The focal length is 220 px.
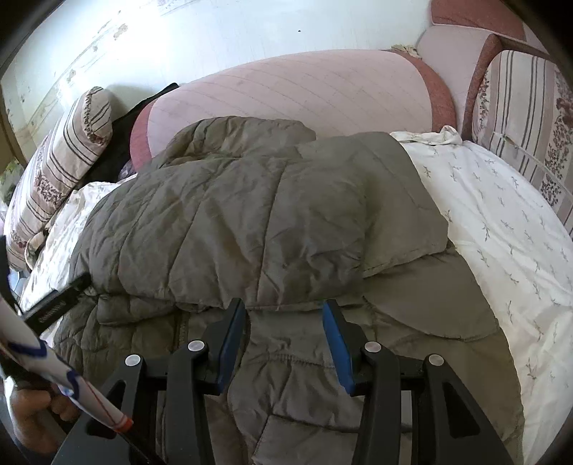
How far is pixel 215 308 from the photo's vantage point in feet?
0.574

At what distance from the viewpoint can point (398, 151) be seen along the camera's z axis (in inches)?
8.61

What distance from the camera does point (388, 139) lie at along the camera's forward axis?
23.1 cm

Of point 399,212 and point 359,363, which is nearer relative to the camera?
point 359,363

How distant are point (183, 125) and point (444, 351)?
1.705 feet

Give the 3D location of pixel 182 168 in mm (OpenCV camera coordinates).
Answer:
(-120, -93, 230)

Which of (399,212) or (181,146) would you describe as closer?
(399,212)

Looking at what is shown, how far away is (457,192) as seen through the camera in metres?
0.239

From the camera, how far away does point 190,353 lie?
0.224 feet

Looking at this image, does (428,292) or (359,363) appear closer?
(359,363)

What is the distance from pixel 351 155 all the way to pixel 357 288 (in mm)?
142

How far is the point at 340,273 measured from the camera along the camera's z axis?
0.147 m

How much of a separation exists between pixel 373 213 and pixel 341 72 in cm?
35.8

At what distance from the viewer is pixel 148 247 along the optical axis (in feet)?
0.565

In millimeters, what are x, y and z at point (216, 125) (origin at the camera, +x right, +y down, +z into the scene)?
(-108, -196, 304)

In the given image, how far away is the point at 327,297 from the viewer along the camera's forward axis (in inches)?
5.84

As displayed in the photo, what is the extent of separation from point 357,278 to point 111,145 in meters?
0.697

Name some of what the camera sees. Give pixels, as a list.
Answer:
- striped floral pillow (61, 157)
